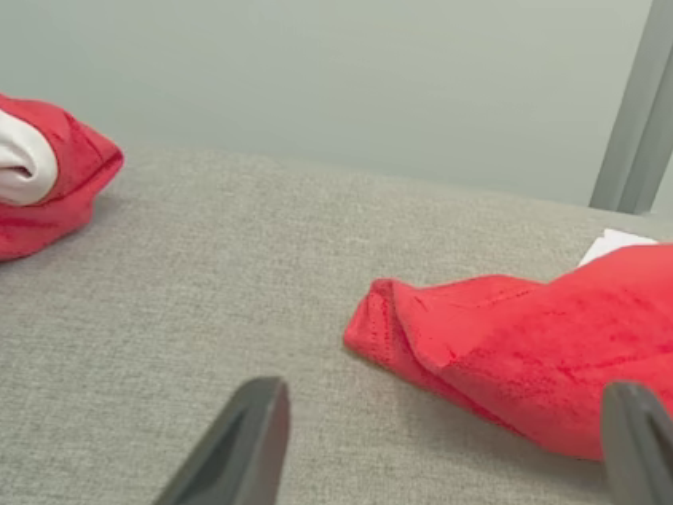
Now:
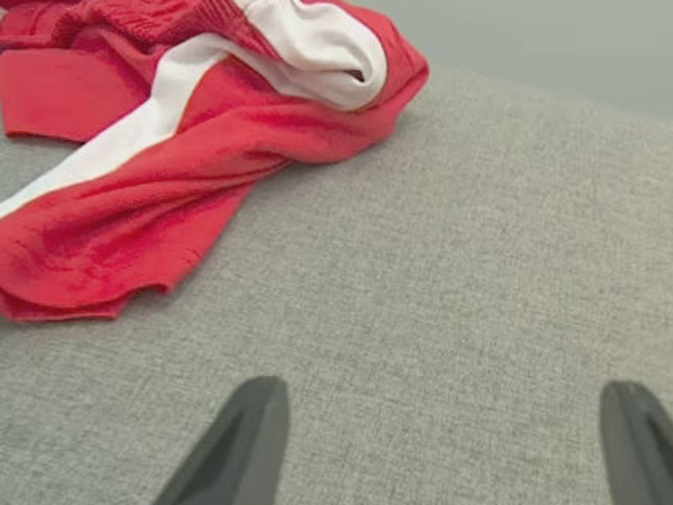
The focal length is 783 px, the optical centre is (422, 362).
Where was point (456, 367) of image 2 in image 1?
[131, 451]
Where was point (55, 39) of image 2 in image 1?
out of view
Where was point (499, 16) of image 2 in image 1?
[247, 88]
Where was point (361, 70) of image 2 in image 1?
[24, 166]
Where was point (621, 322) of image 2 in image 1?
[306, 382]
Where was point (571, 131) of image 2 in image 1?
[282, 200]
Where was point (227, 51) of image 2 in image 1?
out of view
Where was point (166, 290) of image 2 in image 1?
out of view
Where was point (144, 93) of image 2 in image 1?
out of view
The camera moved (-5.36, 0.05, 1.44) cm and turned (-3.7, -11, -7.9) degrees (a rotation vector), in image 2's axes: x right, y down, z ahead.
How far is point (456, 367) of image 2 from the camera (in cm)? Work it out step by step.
In image 1: (131, 451)
Lens distortion: small
With the camera's turn undone = (131, 451) rotated by (3.7, 11, 7.9) degrees = (287, 368)
Shift in x = 287 - 456 = -169 px
Pixels from centre = 287 - 422 = -135 px
Depth = (focal length × move right - pixels from centre × move ahead) / shift = (783 × (-5.36) - (-135) × 1.44) / (-169) = (-4196.88 - (-194.4)) / (-169) = -4002.48 / (-169) = 23.7 cm
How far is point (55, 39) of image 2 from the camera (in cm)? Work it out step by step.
In image 1: out of view, so can't triangulate
Depth ≈ 33.1 cm
